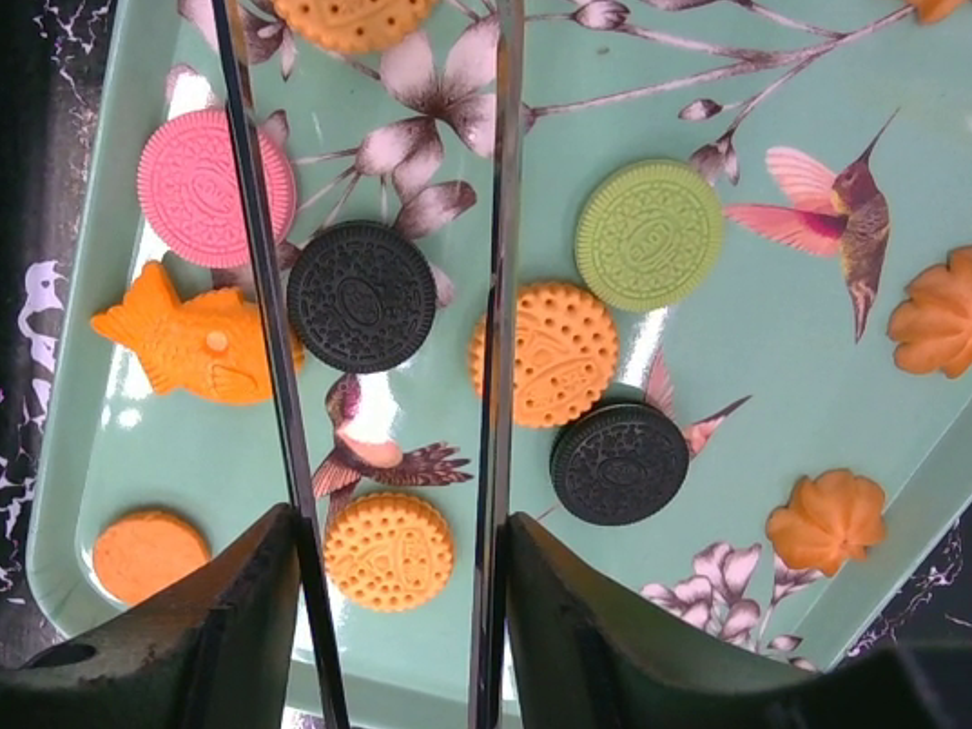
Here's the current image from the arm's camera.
How far should the pink cookie near (187, 178) move left/right, up/down and forward/back, in the camera's frame, to reach where the black cookie near (359, 289) is? (Unit: m) Count left and up and forward as positive. -> (-0.049, -0.031, 0.008)
Which side is the pink cookie near (187, 178) on compared to the mint-green tray near (711, 78) in the image, right or left? -> left
In the displayed image, does the black cookie near (359, 289) lie down or up relative to the mint-green tray near (711, 78)? -> down
